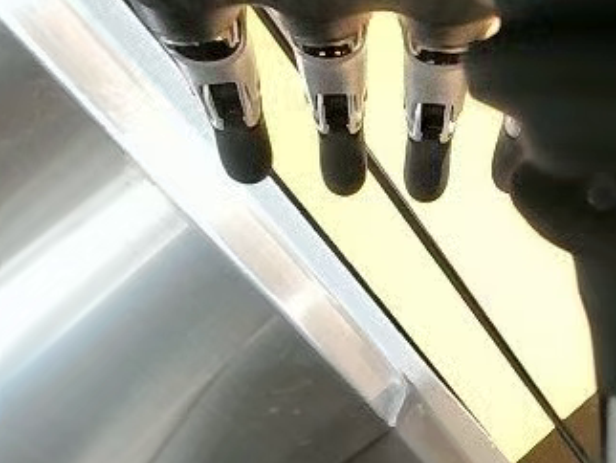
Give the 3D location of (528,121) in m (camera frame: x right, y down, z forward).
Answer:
(0.022, -0.011, 0.059)

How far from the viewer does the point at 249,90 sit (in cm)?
15.5

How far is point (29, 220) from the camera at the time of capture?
25.3 cm

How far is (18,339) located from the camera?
27.2cm

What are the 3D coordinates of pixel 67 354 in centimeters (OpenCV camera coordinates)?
(-10.5, 5.6, 27.8)

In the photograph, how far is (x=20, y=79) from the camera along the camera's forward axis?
23.5 cm

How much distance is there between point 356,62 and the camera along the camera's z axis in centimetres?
14.7

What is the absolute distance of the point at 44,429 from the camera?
0.29 meters

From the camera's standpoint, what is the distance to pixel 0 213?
251mm

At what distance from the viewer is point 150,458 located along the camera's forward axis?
1.013 ft

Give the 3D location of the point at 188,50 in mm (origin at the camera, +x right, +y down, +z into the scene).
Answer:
(-23, -35, 129)

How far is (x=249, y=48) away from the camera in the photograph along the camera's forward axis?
147 millimetres
